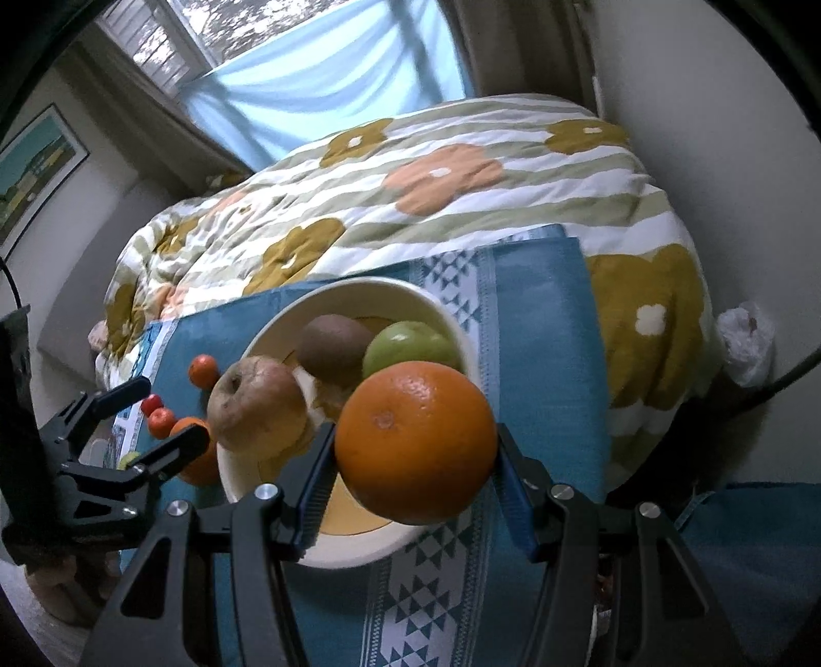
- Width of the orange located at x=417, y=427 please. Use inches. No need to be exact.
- Around 2 in, I'd say.
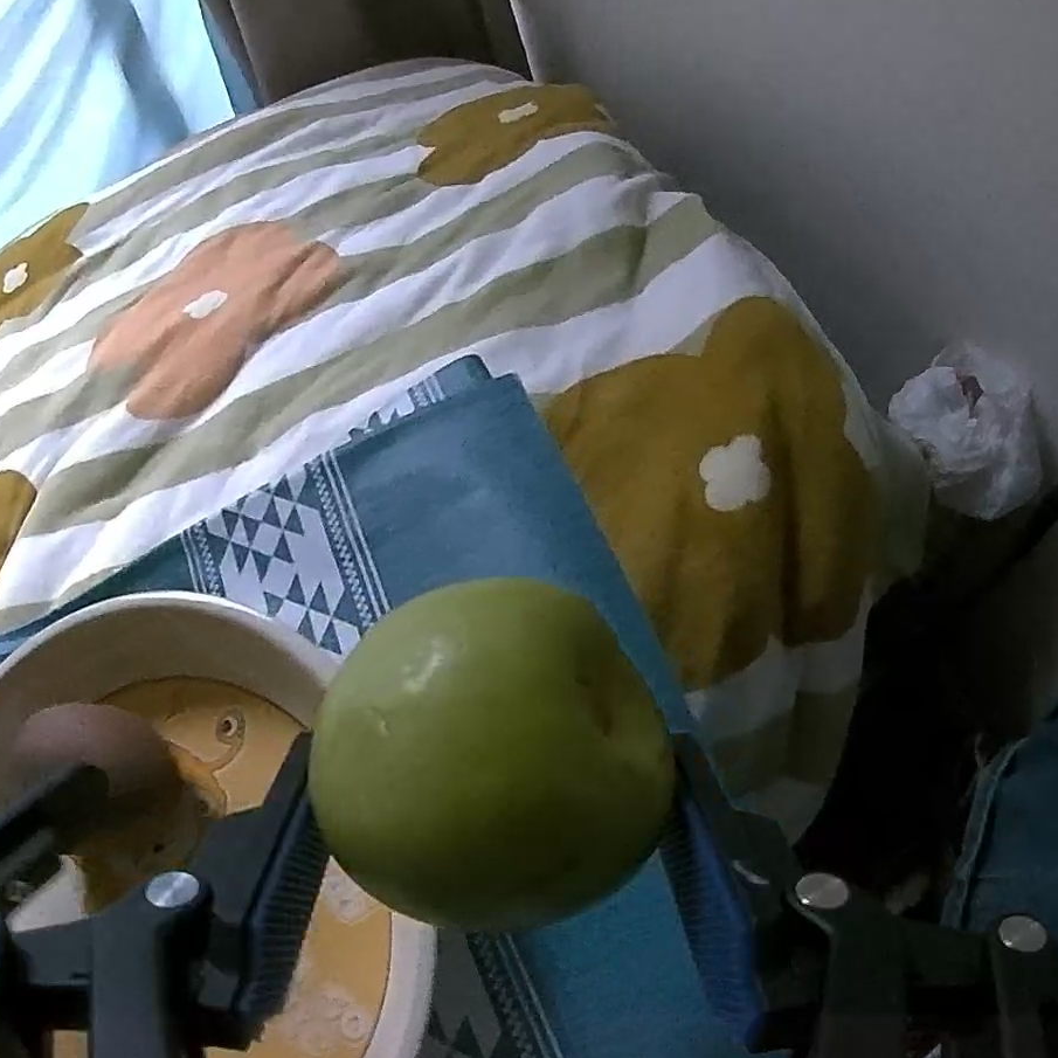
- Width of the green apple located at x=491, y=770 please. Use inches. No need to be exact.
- Around 2 in, I'd say.
